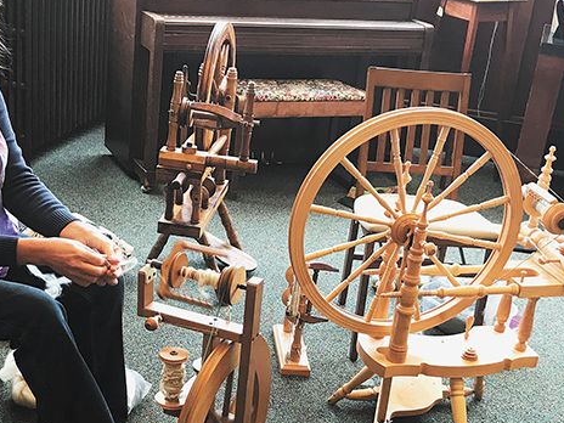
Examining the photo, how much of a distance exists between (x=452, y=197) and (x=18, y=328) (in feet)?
8.11

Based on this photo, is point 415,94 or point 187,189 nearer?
point 187,189

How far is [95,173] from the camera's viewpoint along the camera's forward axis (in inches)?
148

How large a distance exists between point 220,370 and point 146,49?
2268 millimetres

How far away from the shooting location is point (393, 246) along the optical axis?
2.03 meters

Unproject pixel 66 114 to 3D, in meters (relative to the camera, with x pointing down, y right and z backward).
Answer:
(-0.44, -0.98, -3.99)

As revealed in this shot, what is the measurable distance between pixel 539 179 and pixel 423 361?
54 centimetres

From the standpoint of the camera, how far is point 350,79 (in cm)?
425

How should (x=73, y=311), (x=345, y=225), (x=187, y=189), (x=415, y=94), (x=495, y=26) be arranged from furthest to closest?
(x=495, y=26) > (x=345, y=225) > (x=415, y=94) > (x=187, y=189) > (x=73, y=311)

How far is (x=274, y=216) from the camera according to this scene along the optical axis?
351 cm

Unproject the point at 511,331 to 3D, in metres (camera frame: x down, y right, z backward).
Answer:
(0.29, 0.56, -2.18)

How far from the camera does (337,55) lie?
3.83 meters

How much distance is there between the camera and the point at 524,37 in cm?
446

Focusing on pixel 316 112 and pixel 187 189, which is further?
pixel 316 112

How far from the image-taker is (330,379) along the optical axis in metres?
2.41

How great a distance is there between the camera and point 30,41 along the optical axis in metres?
3.56

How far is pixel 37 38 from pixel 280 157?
124 centimetres

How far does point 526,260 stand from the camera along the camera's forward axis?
214 centimetres

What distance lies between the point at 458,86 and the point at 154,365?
4.03 ft

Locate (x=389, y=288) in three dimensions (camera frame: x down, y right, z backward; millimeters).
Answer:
(182, 252, -2081)

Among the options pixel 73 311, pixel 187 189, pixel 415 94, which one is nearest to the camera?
pixel 73 311

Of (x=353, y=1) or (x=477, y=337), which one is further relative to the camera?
(x=353, y=1)

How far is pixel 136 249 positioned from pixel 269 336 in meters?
0.69
